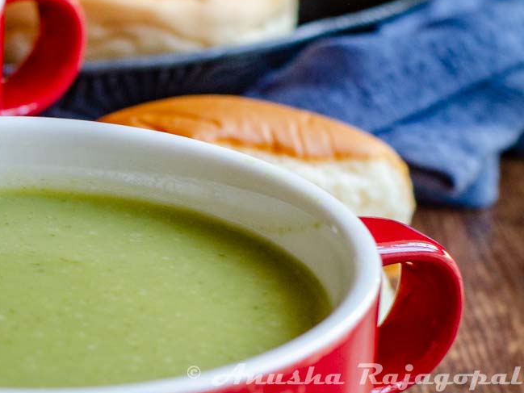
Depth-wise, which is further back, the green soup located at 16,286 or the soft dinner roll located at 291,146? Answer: The soft dinner roll is more distant.
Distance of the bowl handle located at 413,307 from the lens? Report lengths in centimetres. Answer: The bowl handle located at 413,307 sits about 42.3 centimetres away.
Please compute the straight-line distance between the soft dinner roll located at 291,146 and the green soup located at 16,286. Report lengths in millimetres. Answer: Somewhere around 139 millimetres.
